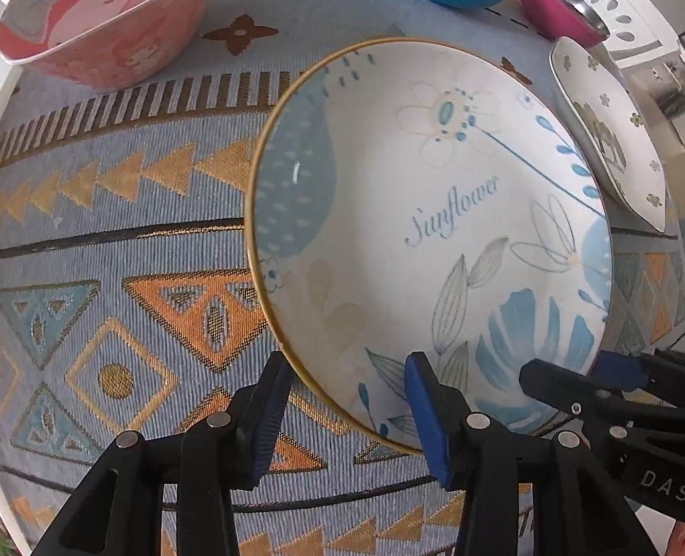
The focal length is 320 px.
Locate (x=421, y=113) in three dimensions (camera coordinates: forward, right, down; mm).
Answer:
(149, 42, -88)

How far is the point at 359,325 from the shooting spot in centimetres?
13.4

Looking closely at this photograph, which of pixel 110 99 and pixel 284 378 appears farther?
pixel 110 99

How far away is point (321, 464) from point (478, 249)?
0.449 feet

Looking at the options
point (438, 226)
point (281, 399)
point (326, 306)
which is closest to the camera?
point (281, 399)

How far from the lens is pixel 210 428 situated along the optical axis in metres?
0.069

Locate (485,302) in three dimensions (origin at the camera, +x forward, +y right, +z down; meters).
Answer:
(0.156, 0.076, 0.013)

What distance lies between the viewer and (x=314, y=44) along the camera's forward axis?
0.177 meters

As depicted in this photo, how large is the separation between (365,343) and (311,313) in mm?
27

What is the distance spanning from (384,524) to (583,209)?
0.224 m

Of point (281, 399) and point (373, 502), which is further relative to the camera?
point (373, 502)

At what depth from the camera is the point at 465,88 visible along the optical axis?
15.1 cm

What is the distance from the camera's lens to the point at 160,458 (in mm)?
62

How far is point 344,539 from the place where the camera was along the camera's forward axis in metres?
0.132

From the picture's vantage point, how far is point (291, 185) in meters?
0.124

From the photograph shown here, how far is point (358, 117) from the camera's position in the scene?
0.138 metres

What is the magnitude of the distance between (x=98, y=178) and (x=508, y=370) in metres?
0.251

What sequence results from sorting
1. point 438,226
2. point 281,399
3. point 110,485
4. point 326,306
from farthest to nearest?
point 438,226 > point 326,306 > point 281,399 > point 110,485

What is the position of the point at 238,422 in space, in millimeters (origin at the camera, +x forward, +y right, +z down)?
(74, -27, 38)

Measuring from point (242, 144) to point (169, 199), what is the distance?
50 millimetres

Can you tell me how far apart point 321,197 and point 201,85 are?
120 mm

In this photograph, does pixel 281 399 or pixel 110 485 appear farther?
pixel 281 399

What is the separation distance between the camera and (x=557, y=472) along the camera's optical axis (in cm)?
5.3
